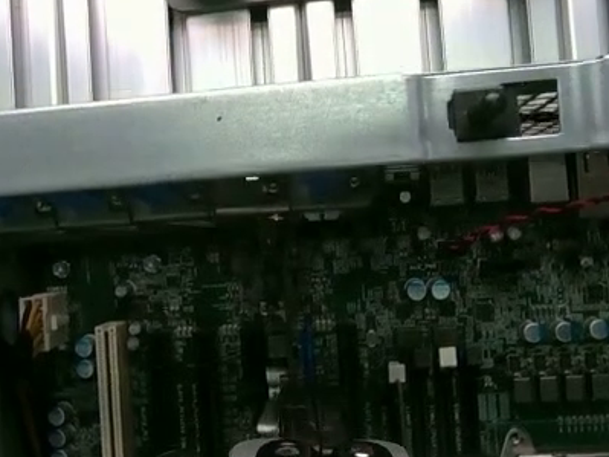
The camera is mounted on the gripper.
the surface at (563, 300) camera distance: 25.7 centimeters
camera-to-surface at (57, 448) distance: 26.3 centimeters
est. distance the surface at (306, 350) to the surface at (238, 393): 3.5 centimeters
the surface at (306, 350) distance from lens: 26.1 centimeters
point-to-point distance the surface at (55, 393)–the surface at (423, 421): 16.3 centimeters
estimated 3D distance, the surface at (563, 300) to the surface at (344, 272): 9.3 centimeters
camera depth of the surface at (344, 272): 26.2 centimeters
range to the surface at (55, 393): 26.5 centimeters
